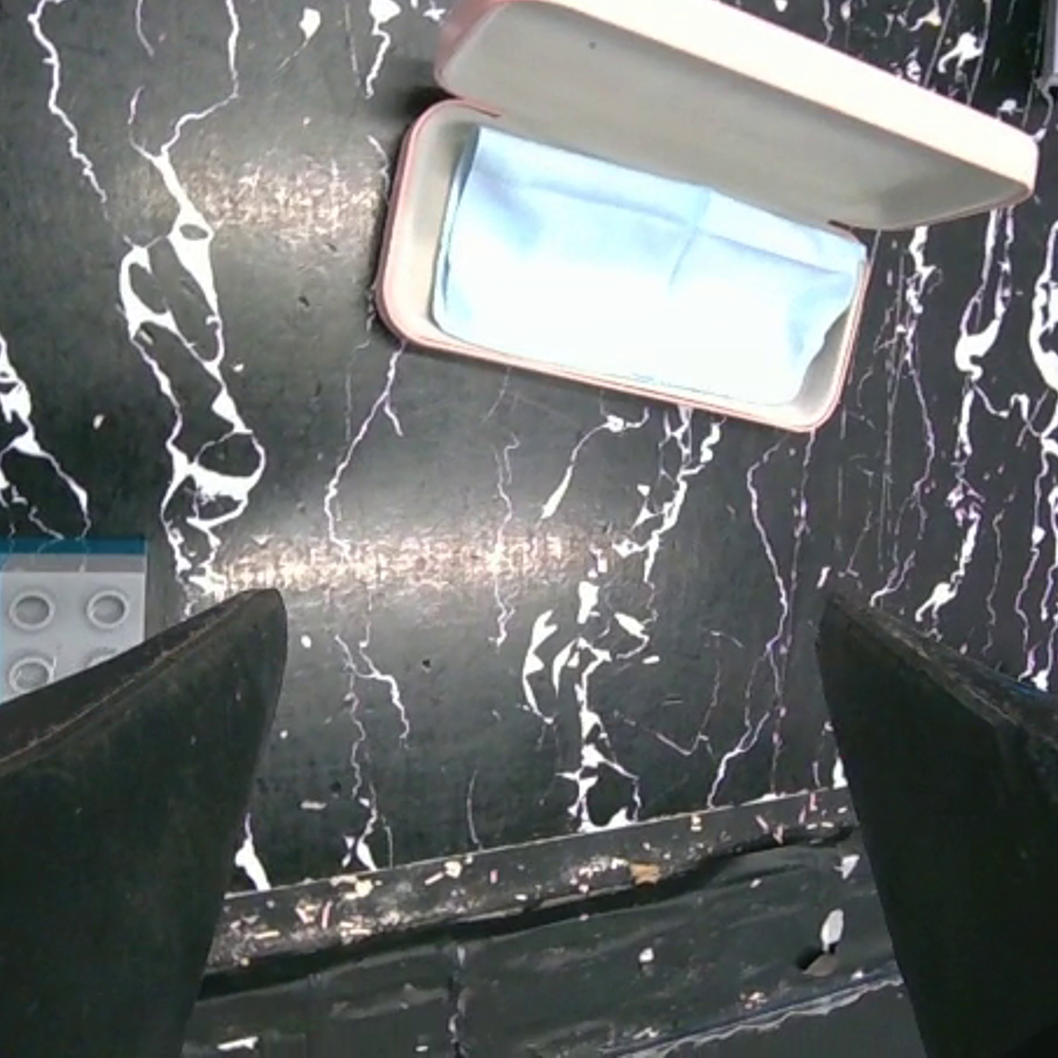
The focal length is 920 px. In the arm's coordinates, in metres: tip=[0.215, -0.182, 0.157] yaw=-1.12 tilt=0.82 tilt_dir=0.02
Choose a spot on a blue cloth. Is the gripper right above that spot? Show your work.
Blue cloth: at (638, 265)
Going straight down, the gripper lands at: (361, 497)
Offset right in the picture ≈ 0.084 m
Offset up in the picture ≈ 0.072 m
Picture right, in the arm's axes = (cos(yaw), sin(yaw)) = (cos(-1.12), sin(-1.12)) = (0.436, -0.900)
Picture up, in the arm's axes = (-sin(yaw), cos(yaw)) = (0.900, 0.436)
Move = offset right · picture right + offset up · picture up = 0.084 · (0.436, -0.900) + 0.072 · (0.900, 0.436) = (0.101, -0.044) m
Target = tip + move = (0.215, -0.182) + (0.101, -0.044) = (0.316, -0.226) m
Distance to move = √(0.101² + (-0.044)²) = 0.110 m
Lined up (within 0.02 m)? 0.110 ≥ 0.02, so no
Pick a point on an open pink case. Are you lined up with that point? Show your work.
Open pink case: at (720, 89)
Going straight down, the gripper lands at: (361, 497)
Offset right in the picture ≈ 0.073 m
Offset up in the picture ≈ 0.108 m
Picture right, in the arm's axes = (cos(yaw), sin(yaw)) = (cos(-1.12), sin(-1.12)) = (0.436, -0.900)
Picture up, in the arm's axes = (-sin(yaw), cos(yaw)) = (0.900, 0.436)
Move = offset right · picture right + offset up · picture up = 0.073 · (0.436, -0.900) + 0.108 · (0.900, 0.436) = (0.129, -0.019) m
Target = tip + move = (0.215, -0.182) + (0.129, -0.019) = (0.344, -0.201) m
Distance to move = √(0.129² + (-0.019)²) = 0.130 m
Lined up (within 0.02 m)? 0.130 ≥ 0.02, so no
